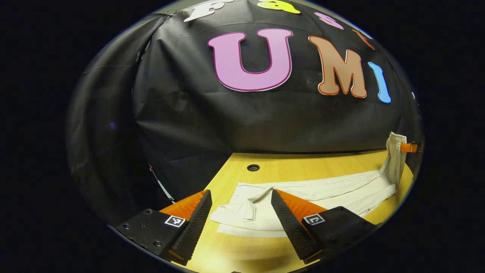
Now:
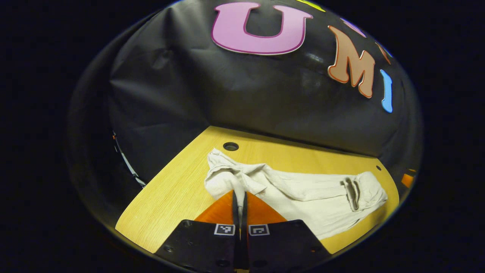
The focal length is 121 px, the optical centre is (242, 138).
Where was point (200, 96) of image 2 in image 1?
[221, 131]
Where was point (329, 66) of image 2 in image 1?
[318, 85]
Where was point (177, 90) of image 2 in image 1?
[200, 127]
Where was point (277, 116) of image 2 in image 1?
[287, 137]
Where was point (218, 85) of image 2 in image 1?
[234, 121]
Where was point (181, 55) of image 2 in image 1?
[197, 99]
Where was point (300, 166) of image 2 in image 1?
[312, 174]
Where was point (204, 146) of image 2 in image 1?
[232, 171]
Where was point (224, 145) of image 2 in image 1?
[248, 168]
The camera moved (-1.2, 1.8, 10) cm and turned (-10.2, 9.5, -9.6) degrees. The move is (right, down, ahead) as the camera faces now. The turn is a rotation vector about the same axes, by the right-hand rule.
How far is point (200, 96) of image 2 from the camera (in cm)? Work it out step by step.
Match in image 1: (221, 131)
Lens distortion: too large to triangulate
Depth by eye ≈ 38.6 cm
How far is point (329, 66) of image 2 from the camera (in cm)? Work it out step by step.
Match in image 1: (318, 85)
Lens distortion: too large to triangulate
Depth by eye ≈ 23.5 cm
